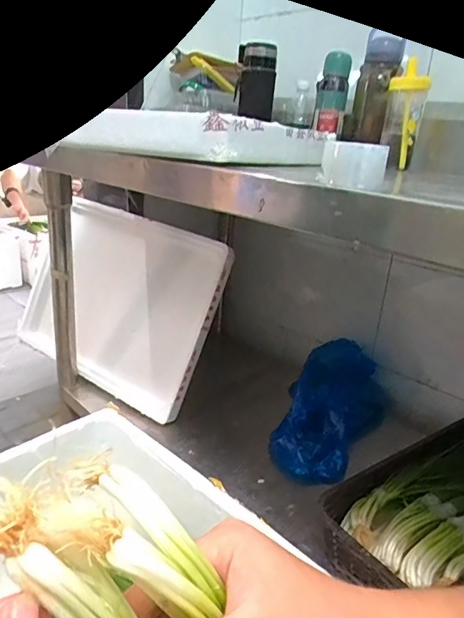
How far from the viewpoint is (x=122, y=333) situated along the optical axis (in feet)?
3.734

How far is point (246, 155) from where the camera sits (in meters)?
0.596

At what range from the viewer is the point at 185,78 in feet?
3.630

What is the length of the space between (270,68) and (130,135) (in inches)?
19.52

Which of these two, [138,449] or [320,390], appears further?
[320,390]

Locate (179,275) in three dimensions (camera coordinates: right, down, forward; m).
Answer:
(-0.125, -0.081, 1.064)

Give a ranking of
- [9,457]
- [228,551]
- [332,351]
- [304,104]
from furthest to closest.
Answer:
[332,351] > [304,104] > [9,457] > [228,551]

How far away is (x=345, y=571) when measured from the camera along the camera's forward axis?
726mm

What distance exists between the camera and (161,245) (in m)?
1.095

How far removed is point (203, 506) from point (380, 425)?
0.611 meters

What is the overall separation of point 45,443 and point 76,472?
2.177 ft

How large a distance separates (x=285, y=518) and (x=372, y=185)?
0.647 meters

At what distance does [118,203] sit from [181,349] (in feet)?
1.465

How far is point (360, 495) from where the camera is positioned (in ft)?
2.625

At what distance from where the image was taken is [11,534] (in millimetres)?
167

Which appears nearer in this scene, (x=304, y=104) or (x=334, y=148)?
(x=334, y=148)

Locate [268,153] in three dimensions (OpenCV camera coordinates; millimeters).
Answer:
(53, -222, 641)

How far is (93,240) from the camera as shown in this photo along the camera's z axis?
3.860ft

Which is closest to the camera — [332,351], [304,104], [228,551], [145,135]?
[228,551]

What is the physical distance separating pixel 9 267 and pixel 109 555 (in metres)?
2.306

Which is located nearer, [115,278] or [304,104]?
[304,104]

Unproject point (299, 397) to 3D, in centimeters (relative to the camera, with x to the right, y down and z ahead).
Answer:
(15.7, 20.6, 104.5)

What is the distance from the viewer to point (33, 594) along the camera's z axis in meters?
0.168
